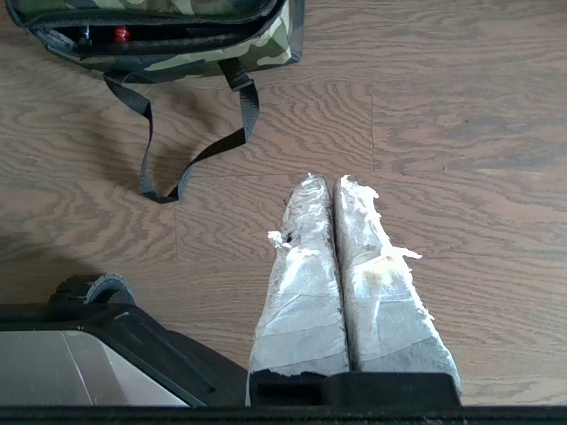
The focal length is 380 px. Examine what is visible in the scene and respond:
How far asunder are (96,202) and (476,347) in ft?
2.042

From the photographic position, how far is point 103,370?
35.3cm

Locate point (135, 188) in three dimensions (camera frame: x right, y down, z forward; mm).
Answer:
(-229, -38, 600)

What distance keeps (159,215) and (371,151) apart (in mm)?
336

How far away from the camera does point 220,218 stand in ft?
1.923

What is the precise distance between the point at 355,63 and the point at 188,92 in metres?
0.251

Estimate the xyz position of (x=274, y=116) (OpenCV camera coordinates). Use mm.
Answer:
(-12, -142, 567)

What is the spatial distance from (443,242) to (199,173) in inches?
14.91

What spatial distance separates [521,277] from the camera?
0.538 metres

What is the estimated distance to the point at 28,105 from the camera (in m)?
0.611

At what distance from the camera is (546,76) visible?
517mm

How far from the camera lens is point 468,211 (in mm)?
540

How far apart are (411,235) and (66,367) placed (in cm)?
45.0

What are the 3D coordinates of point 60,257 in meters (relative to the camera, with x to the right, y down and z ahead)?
(-0.357, 0.072, 0.621)

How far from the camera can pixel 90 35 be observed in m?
0.443

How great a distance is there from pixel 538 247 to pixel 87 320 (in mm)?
581

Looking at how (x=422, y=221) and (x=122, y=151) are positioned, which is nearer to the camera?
(x=422, y=221)

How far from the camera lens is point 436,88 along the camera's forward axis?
21.12 inches

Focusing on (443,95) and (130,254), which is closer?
(443,95)

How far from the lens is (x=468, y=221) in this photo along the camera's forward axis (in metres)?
0.541

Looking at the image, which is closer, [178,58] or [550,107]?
[178,58]
